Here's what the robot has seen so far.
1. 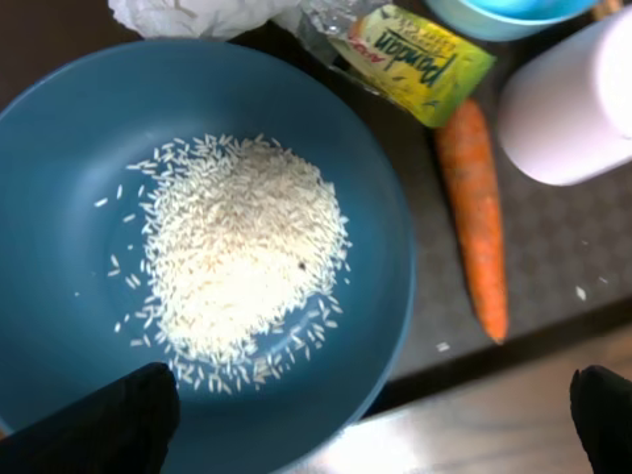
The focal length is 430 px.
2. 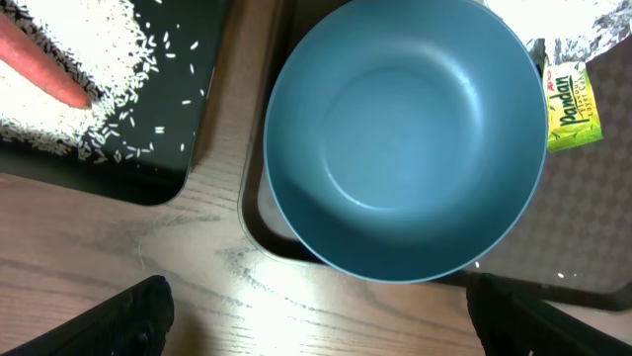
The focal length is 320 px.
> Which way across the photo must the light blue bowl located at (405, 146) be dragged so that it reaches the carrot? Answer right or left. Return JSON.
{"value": "left"}
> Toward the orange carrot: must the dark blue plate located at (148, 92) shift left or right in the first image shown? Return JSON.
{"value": "right"}
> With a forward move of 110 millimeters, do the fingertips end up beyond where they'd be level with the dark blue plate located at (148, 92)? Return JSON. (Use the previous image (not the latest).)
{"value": false}
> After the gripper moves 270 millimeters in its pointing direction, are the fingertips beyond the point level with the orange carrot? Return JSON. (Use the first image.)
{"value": true}
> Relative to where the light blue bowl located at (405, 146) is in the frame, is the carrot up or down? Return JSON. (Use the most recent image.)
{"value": "up"}
